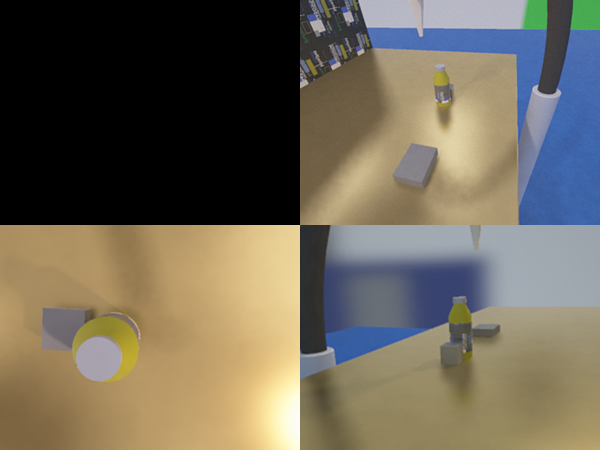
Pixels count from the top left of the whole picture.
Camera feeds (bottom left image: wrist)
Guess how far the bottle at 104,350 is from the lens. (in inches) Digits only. 9.6
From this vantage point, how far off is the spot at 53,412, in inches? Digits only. 15.3
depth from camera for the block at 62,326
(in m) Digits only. 0.339
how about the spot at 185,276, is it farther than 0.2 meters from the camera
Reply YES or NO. YES
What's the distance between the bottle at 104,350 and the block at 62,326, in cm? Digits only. 11.0
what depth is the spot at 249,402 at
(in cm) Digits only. 38.9
